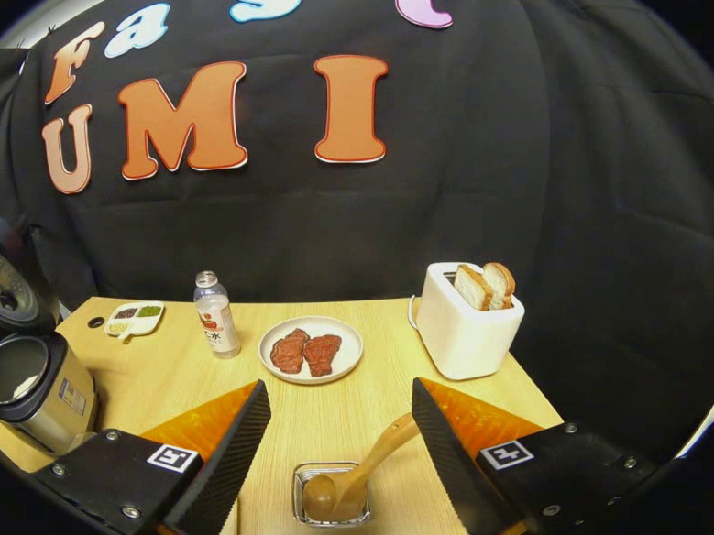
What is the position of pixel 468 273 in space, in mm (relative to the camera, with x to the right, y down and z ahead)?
(192, 13, 481)

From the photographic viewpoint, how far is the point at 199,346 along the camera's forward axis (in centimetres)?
54.8

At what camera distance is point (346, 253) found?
0.75 m

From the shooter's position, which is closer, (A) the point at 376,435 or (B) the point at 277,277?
(A) the point at 376,435

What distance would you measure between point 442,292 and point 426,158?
37.6 cm

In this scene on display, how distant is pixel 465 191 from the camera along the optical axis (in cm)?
70.0

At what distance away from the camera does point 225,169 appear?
61.1cm

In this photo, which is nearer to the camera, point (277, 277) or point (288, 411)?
point (288, 411)

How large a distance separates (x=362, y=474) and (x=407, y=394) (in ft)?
0.79

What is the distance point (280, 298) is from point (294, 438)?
0.49m

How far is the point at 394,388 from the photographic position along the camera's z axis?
18.47 inches

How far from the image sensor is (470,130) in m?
0.62

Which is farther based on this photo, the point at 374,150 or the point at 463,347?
the point at 374,150

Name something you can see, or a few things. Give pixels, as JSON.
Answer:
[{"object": "spoon", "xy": [354, 476]}]

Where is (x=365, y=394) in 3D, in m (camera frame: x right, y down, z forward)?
(0.017, 0.244, 0.458)

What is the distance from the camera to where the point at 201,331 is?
0.60 m

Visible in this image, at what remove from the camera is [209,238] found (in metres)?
0.69

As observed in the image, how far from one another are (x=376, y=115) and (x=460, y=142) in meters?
0.22
